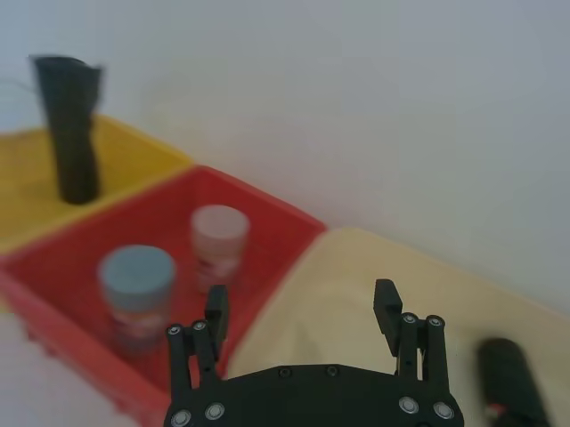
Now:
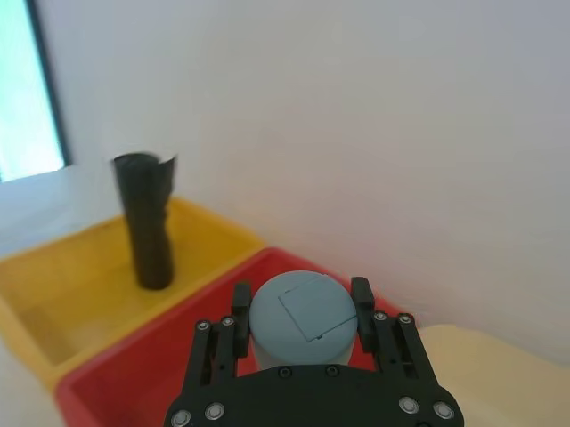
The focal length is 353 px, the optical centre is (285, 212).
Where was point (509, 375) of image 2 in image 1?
[391, 269]
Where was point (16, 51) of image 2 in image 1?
out of view
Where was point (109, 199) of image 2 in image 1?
[20, 117]
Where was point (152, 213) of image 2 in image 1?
[78, 121]
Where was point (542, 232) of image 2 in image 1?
[425, 157]
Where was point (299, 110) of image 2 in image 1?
[230, 35]
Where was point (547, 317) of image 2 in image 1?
[423, 227]
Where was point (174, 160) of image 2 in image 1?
[101, 69]
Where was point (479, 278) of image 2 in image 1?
[377, 197]
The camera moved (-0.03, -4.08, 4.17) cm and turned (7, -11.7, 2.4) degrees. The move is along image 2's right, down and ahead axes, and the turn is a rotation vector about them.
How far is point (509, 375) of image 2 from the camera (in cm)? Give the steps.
Match in image 1: (391, 269)
Lens distortion: small
Corrected for the turn = (391, 269) rotated by (-7, 11.7, -2.4) degrees = (484, 315)
Shift in y = 315 − 375 = -60 px
Pixels from centre = 315 − 212 = 103 px
Depth = (focal length × move down − pixels from centre × move ahead) / shift = (353 × (-4.08) − 103 × 4.17) / (-60) = (-1440.24 − 429.51) / (-60) = -1869.75 / (-60) = 31.2 cm
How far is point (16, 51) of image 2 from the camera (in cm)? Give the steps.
Match in image 1: out of view, so can't triangulate
Depth by eye ≈ 77.9 cm
